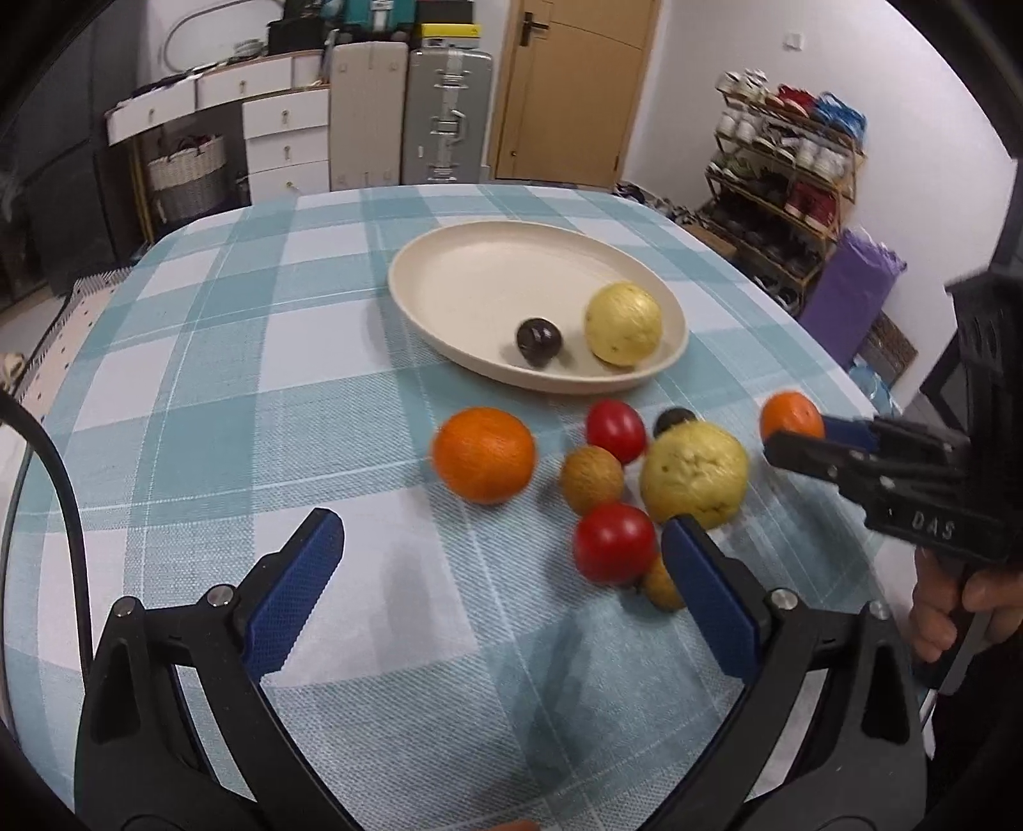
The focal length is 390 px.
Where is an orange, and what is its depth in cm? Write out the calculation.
Position in the image: (484, 451)
Endpoints: (449, 419), (521, 490)
Apparent size = √((521 - 449)² + (490 - 419)²) = 101 px
Physical size ≈ 3.8 cm
Depth = focal length · physical size / apparent size = 390 · 3.8 / 101 = 14.7 cm
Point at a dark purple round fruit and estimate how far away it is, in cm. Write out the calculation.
Position in the image: (538, 339)
Endpoints: (522, 323), (553, 356)
Apparent size = √((553 - 522)² + (356 - 323)²) = 45 px
Physical size ≈ 2.4 cm
Depth = focal length · physical size / apparent size = 390 · 2.4 / 45 = 20.8 cm
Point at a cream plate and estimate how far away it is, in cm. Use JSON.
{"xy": [467, 284], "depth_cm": 27.0}
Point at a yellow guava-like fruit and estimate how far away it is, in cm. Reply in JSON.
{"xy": [697, 465], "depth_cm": 13.2}
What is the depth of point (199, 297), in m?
0.235
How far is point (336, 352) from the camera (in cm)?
21.2
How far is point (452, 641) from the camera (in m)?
0.119
